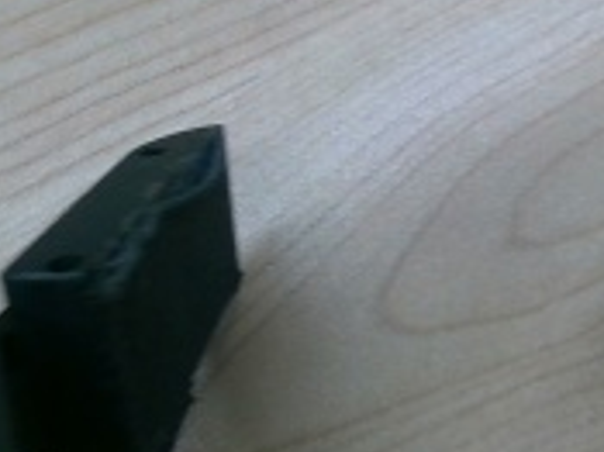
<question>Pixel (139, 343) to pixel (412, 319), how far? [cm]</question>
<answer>4.1 centimetres</answer>
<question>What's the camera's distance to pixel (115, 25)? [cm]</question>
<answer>12.8 centimetres</answer>
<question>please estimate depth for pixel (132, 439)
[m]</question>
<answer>0.072 metres</answer>
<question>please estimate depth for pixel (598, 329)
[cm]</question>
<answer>9.5 centimetres</answer>
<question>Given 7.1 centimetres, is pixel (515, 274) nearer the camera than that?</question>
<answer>no</answer>
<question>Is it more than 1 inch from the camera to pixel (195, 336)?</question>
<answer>yes</answer>
